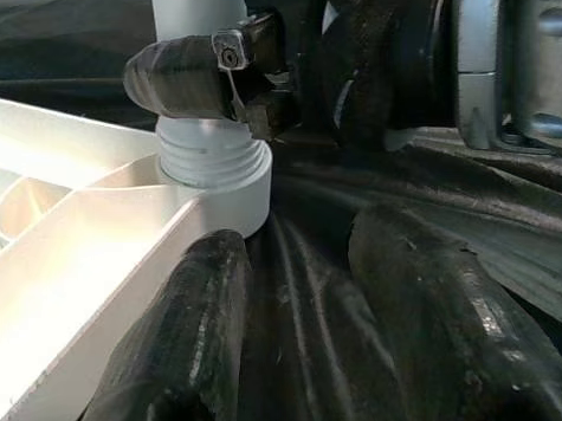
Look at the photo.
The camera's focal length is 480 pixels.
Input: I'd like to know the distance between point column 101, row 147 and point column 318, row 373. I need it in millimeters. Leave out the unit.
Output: 134
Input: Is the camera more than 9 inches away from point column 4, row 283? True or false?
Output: false
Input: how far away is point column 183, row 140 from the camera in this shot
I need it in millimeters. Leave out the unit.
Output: 183
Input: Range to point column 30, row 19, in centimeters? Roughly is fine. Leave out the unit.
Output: 37
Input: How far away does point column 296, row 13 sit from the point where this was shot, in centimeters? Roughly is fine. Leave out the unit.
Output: 13
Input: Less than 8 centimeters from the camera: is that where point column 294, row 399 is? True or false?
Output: false
